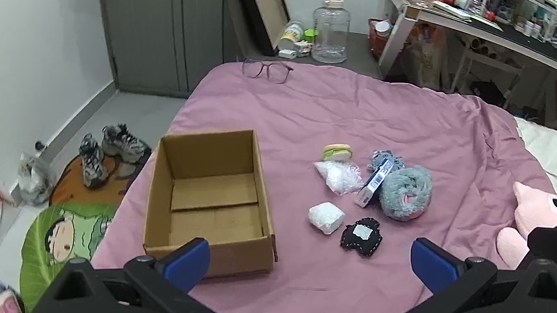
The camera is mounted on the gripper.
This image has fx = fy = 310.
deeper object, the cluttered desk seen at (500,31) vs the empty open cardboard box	the cluttered desk
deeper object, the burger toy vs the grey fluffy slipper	the burger toy
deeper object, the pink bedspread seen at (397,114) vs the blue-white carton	the pink bedspread
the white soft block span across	0.050 meters
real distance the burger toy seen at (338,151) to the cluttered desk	0.718 meters
